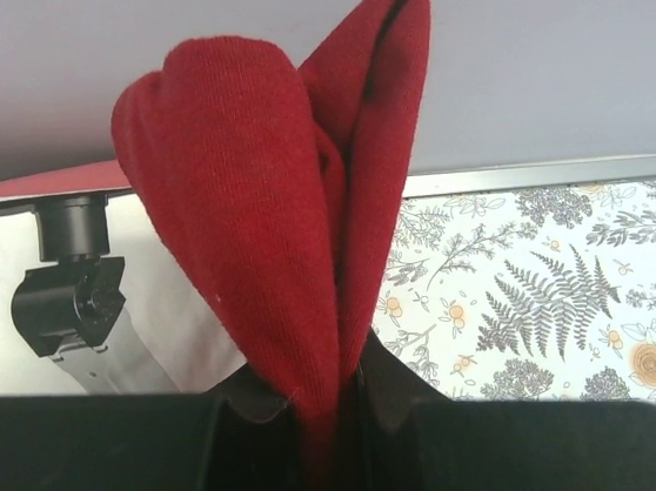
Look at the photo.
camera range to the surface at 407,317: 394 millimeters
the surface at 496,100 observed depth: 337 millimeters
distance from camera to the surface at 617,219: 454 millimeters
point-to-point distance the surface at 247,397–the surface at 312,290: 21 millimeters
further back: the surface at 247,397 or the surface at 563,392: The surface at 563,392
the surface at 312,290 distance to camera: 81 millimeters
